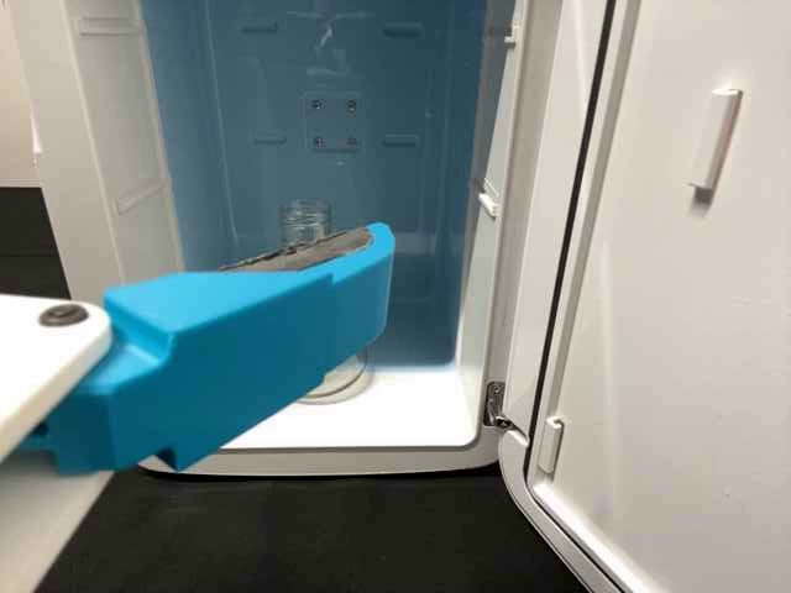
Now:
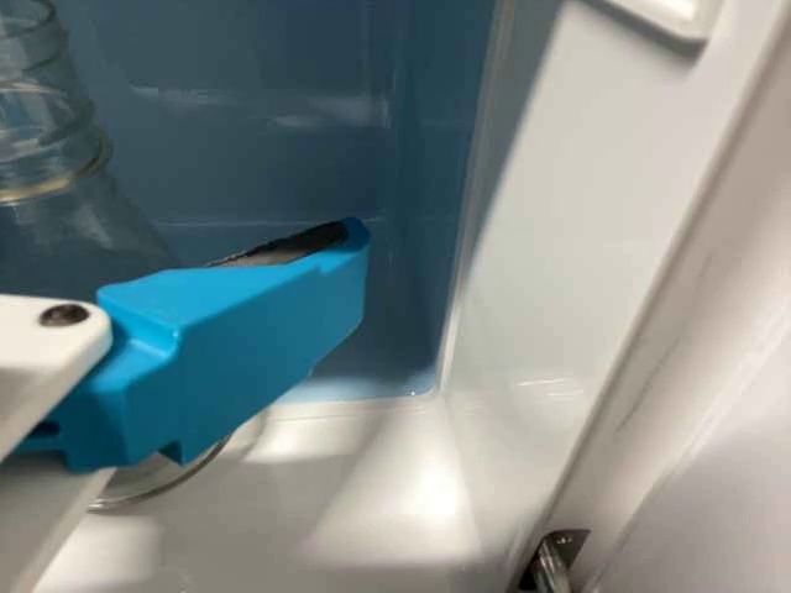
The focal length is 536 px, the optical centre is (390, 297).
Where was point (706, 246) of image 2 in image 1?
[505, 262]
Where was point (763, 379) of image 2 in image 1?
[523, 295]
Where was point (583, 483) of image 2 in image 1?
[496, 354]
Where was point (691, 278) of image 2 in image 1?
[505, 271]
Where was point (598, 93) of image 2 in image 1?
[487, 229]
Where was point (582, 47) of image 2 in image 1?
[484, 217]
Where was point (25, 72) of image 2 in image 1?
[321, 223]
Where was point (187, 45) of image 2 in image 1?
[337, 210]
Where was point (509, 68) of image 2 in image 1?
[472, 221]
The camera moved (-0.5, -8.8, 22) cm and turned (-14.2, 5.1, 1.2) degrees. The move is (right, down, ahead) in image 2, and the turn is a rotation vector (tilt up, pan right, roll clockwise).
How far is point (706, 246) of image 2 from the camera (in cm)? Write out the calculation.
Match in image 1: (505, 262)
Lens distortion: small
Corrected for the turn = (505, 262) rotated by (14.2, -5.1, -1.2) degrees = (458, 123)
Disparity in x = 458 - 706 = -248 px
Pixels from centre = 458 - 390 = 68 px
Depth = (focal length * move right - pixels from centre * move ahead) / disparity = (536 * (-0.5) - 68 * 22) / (-248) = (-268 - 1496) / (-248) = -1764 / (-248) = 7.1 cm
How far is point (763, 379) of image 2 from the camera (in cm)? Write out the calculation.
Match in image 1: (523, 295)
Lens distortion: small
Corrected for the turn = (523, 295) rotated by (14.2, -5.1, -1.2) degrees = (475, 158)
Disparity in x = 475 - 763 = -288 px
Pixels from centre = 475 - 390 = 85 px
Depth = (focal length * move right - pixels from centre * move ahead) / disparity = (536 * (-0.5) - 85 * 22) / (-288) = (-268 - 1870) / (-288) = -2138 / (-288) = 7.4 cm
